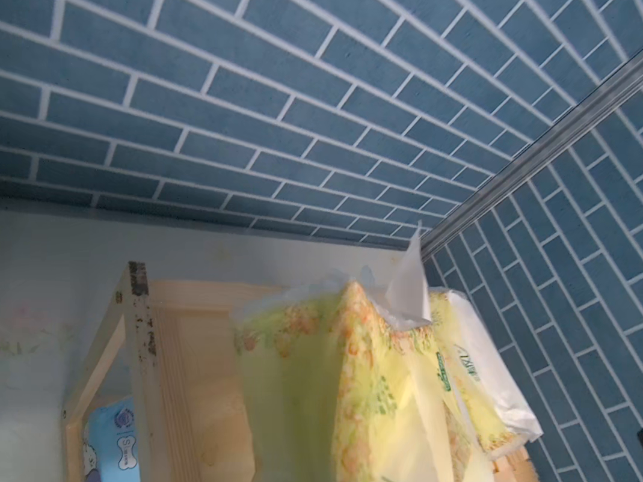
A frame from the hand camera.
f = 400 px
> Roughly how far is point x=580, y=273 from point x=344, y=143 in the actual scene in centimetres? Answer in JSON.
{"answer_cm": 46.8}
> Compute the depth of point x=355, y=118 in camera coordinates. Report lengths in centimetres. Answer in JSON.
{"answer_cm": 53.3}
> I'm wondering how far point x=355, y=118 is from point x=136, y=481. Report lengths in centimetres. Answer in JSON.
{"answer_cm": 43.2}
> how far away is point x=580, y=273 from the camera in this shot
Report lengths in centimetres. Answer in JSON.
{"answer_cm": 67.5}
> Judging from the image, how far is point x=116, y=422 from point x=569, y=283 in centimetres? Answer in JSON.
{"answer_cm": 70.9}
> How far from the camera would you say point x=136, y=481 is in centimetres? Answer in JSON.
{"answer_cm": 29.7}
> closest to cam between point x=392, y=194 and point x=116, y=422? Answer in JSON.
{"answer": "point x=116, y=422"}
